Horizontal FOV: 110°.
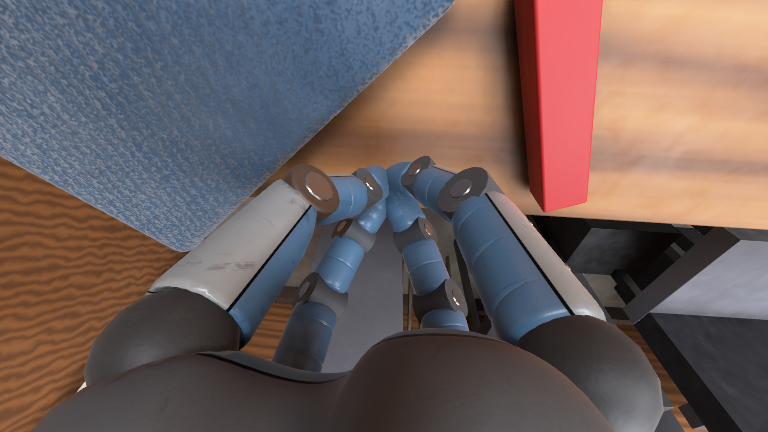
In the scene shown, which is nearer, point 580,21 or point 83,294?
point 580,21

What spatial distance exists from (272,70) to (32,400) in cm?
145.0

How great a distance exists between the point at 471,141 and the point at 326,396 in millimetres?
181

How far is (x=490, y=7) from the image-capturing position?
141 mm

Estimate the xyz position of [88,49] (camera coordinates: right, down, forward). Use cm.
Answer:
(-15.6, -8.8, 14.2)

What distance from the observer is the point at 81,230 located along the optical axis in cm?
97.1

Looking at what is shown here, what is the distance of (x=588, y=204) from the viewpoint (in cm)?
21.9

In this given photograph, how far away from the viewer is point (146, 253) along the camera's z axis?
1.245m

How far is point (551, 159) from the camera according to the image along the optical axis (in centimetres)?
16.5

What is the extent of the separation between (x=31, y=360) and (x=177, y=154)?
1290mm

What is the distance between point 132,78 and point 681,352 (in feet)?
4.040

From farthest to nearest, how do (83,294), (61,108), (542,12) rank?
(83,294) > (61,108) > (542,12)

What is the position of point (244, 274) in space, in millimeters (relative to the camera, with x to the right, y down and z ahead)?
(-31, 13, 60)

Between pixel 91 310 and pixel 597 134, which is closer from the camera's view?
pixel 597 134

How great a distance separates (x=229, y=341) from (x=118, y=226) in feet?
4.903

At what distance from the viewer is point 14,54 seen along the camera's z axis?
5.73 inches

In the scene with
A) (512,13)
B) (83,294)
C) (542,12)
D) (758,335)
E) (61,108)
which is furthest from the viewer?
(83,294)

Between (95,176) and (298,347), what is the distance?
0.678 ft

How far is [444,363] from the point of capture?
0.031m

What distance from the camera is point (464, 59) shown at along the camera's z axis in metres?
0.157

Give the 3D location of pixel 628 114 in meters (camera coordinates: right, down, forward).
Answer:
(0.157, -0.065, 0.173)

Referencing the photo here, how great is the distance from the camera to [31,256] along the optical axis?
2.748 ft
